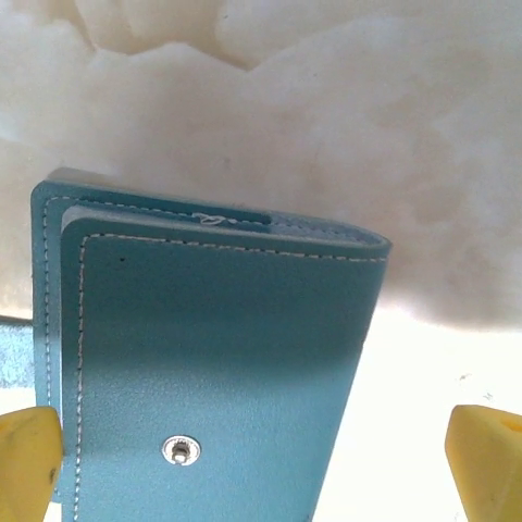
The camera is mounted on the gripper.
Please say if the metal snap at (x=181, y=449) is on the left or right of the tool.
left

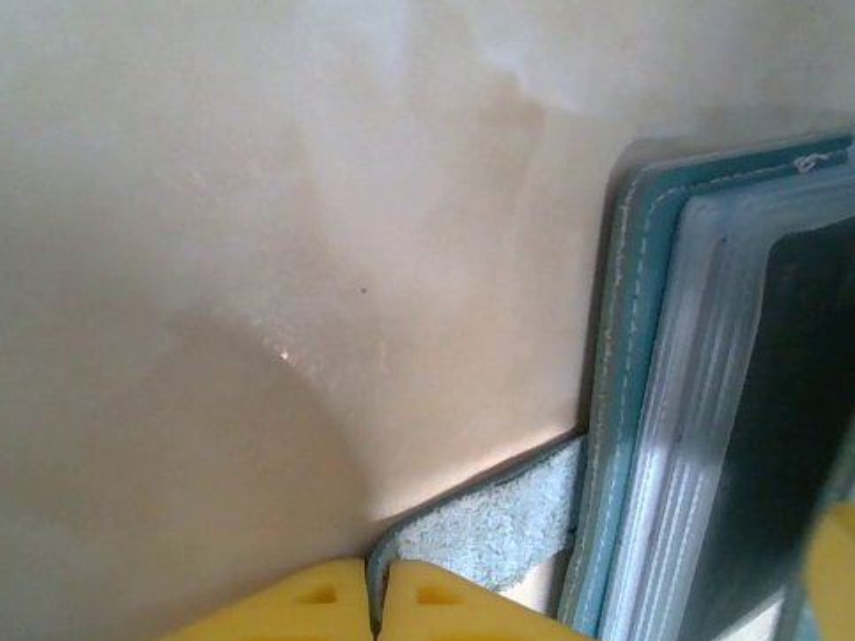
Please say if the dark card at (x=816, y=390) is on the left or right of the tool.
right

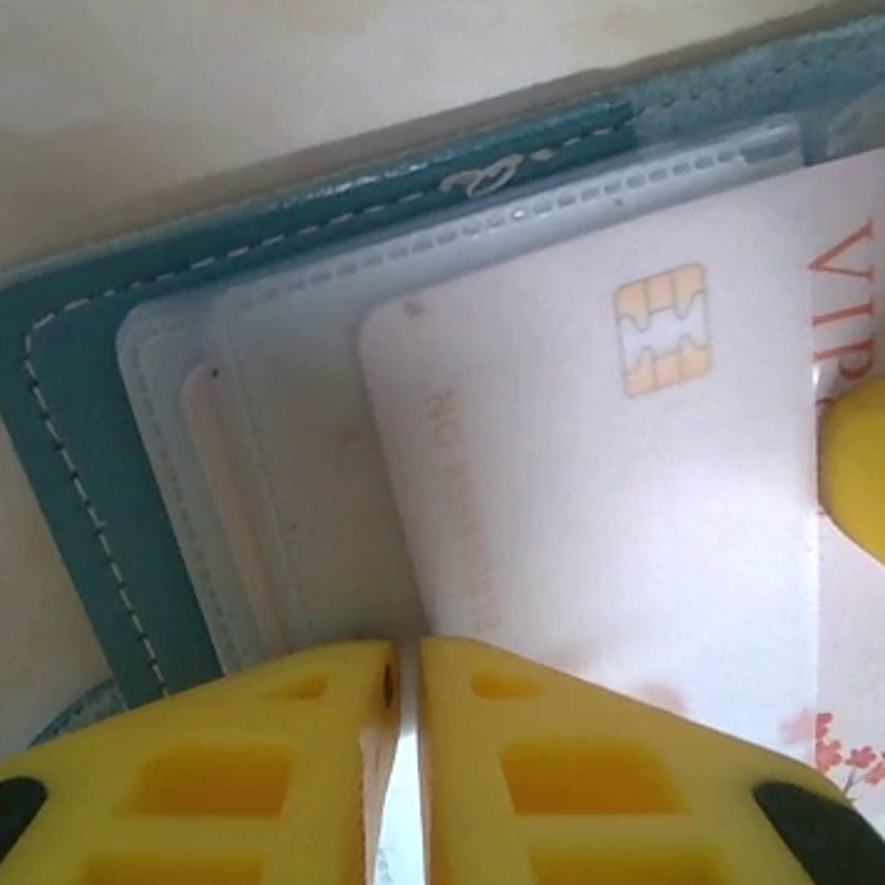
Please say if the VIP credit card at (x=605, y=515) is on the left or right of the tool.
right

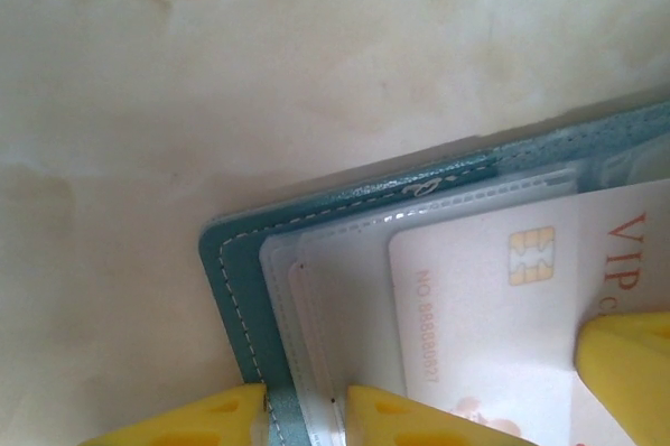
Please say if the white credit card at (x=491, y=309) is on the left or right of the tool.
right

